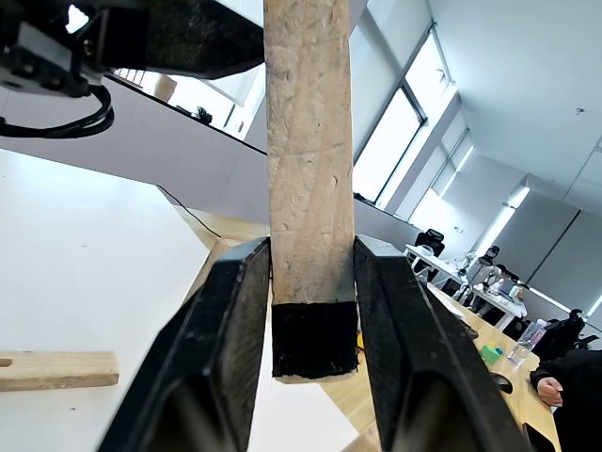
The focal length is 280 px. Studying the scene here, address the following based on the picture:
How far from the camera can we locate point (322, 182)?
0.095 m

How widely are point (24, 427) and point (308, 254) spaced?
0.360 m

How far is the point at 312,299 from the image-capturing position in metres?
0.095

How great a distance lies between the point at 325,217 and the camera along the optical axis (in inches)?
3.76

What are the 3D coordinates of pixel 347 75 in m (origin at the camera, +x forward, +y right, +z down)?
(0.097, 0.014, -0.054)

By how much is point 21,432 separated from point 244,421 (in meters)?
0.347

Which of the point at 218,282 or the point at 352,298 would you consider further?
the point at 352,298

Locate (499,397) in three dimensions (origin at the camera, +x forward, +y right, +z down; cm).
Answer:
(5.0, 3.4, 2.8)

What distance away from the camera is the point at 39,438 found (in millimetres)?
261

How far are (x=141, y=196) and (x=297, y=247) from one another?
970 millimetres

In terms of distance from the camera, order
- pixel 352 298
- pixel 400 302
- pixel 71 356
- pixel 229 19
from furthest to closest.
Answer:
pixel 71 356 > pixel 229 19 > pixel 352 298 > pixel 400 302

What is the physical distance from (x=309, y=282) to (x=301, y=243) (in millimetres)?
13

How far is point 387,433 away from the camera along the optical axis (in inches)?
2.49

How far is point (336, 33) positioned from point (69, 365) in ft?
1.386

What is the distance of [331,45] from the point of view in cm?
9.5

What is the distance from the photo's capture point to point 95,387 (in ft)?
1.090

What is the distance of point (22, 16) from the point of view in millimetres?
140

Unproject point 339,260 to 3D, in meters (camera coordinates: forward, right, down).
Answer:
(0.095, 0.011, 0.008)

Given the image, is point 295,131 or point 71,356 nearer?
point 295,131

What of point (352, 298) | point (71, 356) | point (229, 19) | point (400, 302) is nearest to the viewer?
point (400, 302)

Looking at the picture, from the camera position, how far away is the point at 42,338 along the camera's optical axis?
1.153ft

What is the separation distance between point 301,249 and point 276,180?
0.080 ft

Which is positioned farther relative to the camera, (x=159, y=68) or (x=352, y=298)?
(x=159, y=68)
